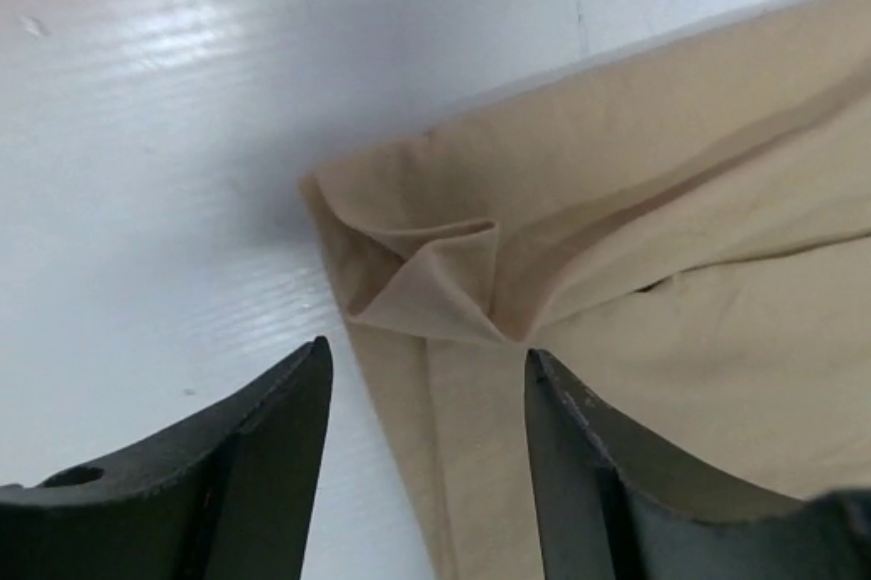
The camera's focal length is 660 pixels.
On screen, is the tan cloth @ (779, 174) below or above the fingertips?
above

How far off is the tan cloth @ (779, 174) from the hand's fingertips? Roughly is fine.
16 cm

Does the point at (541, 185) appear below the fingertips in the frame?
no

